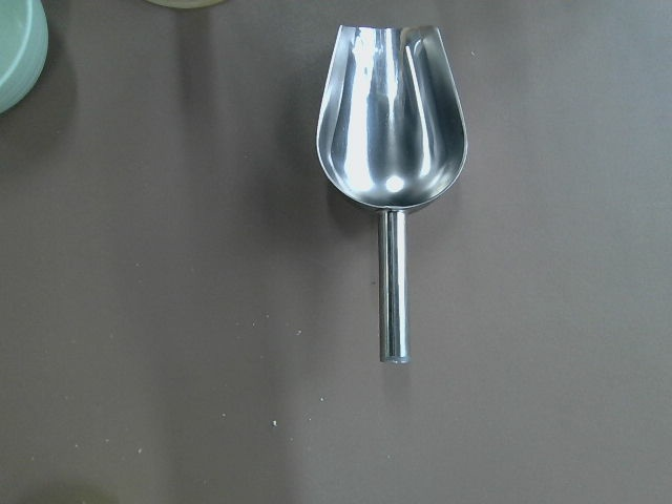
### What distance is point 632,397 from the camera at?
13.5 inches.

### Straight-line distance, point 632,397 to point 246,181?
12.5 inches.

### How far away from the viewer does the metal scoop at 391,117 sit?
13.2 inches.

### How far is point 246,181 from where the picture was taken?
14.0 inches.

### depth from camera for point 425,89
13.1 inches.

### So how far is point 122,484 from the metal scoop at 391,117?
12.6 inches.

